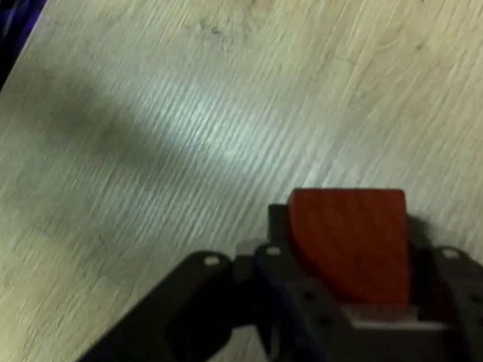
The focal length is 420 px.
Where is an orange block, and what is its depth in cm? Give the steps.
Pixel: (351, 241)
Opposite edges: (348, 303), (349, 188)
Size in pixels = √((349 - 348)² + (303 - 188)²) = 115 px
Actual size ≈ 4.0 cm
Depth = focal length · actual size / size in pixels = 420 · 4.0 / 115 = 14.6 cm
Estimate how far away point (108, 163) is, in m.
0.237
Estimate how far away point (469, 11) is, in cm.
18.6
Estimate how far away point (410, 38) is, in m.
0.193
